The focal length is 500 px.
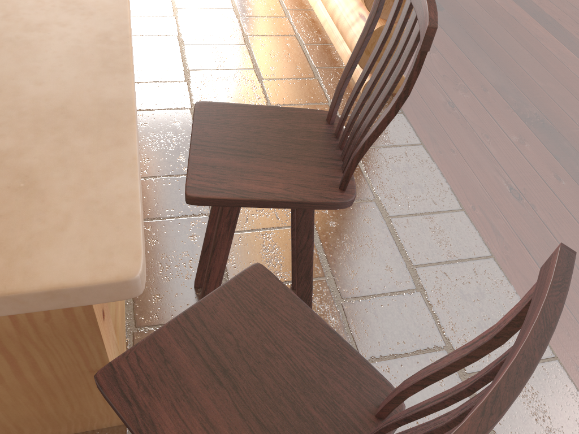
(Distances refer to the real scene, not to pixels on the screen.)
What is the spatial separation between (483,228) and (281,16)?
7.37 feet

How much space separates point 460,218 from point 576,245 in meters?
0.57

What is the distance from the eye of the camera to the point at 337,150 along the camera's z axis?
4.47ft

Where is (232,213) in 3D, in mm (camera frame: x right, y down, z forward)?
(-152, -10, 1342)

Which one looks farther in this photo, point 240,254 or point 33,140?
point 240,254

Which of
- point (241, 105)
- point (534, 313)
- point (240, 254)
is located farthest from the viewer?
point (240, 254)

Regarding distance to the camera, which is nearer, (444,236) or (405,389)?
(405,389)

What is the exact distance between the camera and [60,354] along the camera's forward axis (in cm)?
124

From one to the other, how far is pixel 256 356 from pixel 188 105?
217 centimetres

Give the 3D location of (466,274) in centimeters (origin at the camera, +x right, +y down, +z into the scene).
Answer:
(79, 26, 224)

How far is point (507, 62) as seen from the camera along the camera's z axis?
366cm

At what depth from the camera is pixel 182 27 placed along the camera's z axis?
11.2 ft

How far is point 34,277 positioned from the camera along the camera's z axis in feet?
1.69

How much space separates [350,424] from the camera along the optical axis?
0.86 meters

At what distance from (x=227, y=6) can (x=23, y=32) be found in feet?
10.4

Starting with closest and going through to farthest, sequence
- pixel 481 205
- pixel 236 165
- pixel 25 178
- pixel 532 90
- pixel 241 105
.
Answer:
pixel 25 178 → pixel 236 165 → pixel 241 105 → pixel 481 205 → pixel 532 90

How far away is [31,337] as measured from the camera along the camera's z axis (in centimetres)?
116

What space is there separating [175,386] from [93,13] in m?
0.68

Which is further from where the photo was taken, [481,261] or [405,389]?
[481,261]

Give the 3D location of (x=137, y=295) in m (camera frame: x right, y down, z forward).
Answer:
(-0.17, 0.09, 0.56)

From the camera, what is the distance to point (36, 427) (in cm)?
150

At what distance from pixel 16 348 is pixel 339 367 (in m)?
0.78

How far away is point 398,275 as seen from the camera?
2.19 meters
